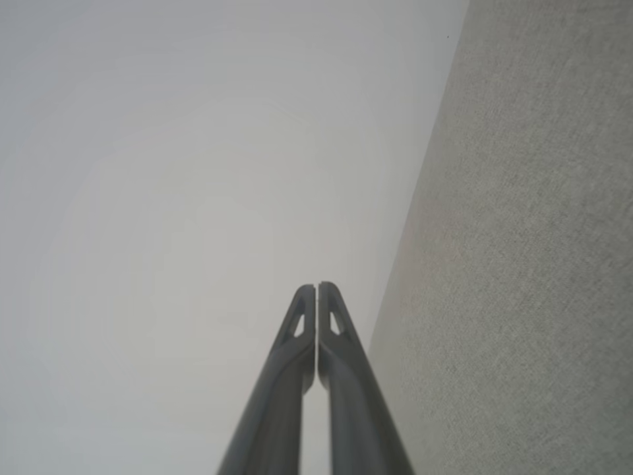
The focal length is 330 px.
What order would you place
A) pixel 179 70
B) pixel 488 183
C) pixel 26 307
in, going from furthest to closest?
pixel 26 307 > pixel 179 70 > pixel 488 183

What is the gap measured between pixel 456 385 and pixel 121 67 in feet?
1.816

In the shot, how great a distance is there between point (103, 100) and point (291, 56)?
283 millimetres

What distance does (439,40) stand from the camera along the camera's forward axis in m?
0.478

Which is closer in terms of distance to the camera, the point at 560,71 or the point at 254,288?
the point at 560,71

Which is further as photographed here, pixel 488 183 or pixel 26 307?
pixel 26 307

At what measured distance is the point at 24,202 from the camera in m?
0.511

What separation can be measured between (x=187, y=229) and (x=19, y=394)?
21.20 inches

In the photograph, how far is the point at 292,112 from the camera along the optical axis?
0.504m

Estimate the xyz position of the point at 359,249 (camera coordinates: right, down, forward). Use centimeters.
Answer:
(8.0, 2.3, 59.6)

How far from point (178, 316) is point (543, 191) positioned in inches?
24.41

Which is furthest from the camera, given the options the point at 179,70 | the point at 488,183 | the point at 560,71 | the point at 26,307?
the point at 26,307

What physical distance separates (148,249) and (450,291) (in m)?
0.508

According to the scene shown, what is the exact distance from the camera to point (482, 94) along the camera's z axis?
9.86 inches

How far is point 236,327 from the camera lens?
642mm

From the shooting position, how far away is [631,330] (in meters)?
0.127

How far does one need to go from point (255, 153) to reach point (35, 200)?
372mm

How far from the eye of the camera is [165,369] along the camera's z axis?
0.669 m

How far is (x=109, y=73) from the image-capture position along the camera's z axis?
1.465 feet

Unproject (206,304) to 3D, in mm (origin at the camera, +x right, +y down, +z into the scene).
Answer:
(-210, 129, 618)

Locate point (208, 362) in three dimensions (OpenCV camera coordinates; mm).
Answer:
(-223, 260, 671)

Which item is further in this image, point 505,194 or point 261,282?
point 261,282

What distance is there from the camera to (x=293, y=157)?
52.4cm
